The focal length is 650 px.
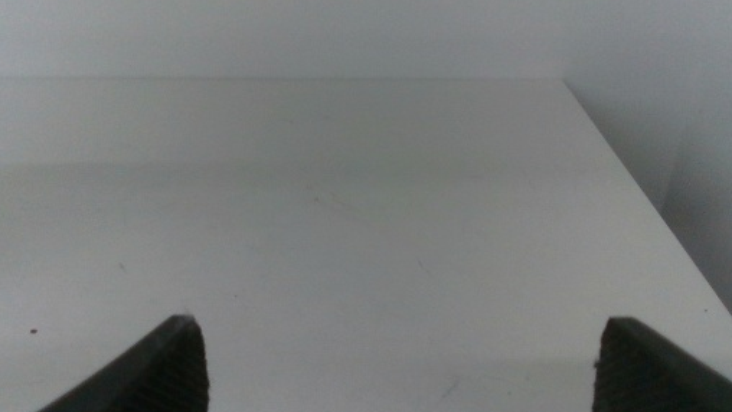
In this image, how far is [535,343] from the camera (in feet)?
1.080

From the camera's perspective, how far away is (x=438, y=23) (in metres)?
0.606

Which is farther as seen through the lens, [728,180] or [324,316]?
[728,180]

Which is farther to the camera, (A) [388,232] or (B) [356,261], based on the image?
(A) [388,232]

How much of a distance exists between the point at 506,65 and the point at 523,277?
0.315 metres

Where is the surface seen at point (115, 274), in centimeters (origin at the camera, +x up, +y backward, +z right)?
(-3.9, -37.3, -14.3)

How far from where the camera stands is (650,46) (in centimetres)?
62.4

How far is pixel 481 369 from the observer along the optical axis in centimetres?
31.3

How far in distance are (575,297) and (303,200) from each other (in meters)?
0.185

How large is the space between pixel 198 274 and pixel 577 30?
43.1 centimetres

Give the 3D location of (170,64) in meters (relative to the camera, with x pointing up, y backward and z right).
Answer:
(0.136, -0.621, -0.187)

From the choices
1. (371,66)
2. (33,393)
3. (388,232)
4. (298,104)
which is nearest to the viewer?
(33,393)

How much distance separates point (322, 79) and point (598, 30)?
0.872 feet

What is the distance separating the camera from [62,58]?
61.7cm

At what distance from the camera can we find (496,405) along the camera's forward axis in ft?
0.969

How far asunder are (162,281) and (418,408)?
0.164 meters

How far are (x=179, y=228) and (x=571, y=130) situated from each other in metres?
0.325

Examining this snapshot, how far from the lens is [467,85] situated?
0.620 m

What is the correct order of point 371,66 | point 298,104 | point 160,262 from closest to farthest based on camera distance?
1. point 160,262
2. point 298,104
3. point 371,66

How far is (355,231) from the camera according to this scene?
0.411m

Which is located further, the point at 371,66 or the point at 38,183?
the point at 371,66

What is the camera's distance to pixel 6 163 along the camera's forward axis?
48.4 centimetres

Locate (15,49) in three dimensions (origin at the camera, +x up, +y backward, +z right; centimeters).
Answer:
(14.8, -61.1, -33.1)
